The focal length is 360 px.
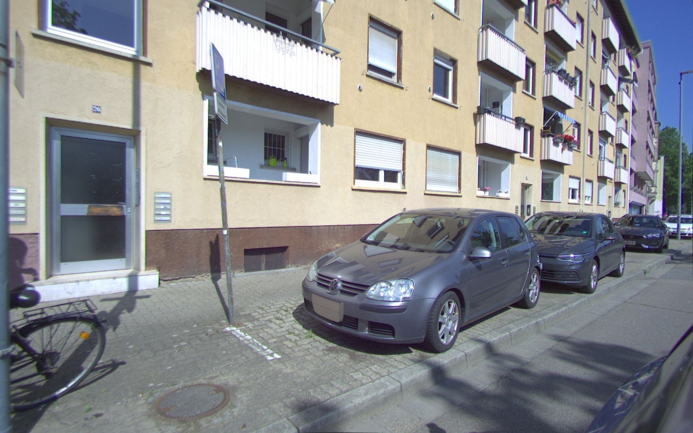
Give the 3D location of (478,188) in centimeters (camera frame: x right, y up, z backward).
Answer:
(478, 79, -1253)

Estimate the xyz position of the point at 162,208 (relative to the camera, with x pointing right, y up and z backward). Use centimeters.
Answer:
(-311, 6, -621)

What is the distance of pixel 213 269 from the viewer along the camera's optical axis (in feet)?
21.3

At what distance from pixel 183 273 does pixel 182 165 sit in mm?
1777

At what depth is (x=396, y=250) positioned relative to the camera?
4072 millimetres

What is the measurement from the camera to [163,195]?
592 centimetres

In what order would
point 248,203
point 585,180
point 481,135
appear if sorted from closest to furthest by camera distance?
point 248,203 < point 481,135 < point 585,180

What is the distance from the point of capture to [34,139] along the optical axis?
4847 mm

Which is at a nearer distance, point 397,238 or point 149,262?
point 397,238

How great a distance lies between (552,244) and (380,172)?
427 centimetres

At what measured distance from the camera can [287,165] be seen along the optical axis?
9065mm

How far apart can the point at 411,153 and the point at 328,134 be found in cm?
299

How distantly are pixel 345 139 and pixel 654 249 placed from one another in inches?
569

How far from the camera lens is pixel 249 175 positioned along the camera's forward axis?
22.6 ft

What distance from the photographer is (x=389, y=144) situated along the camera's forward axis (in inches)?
380

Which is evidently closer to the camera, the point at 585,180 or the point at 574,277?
the point at 574,277

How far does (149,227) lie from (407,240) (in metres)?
4.13

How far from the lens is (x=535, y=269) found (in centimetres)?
539

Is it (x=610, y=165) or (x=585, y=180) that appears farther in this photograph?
(x=610, y=165)

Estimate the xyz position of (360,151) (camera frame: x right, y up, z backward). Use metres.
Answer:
(0.45, 1.47, -8.92)

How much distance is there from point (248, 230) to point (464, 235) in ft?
14.0

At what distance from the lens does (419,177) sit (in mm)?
10324

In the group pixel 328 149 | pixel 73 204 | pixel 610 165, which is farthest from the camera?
pixel 610 165
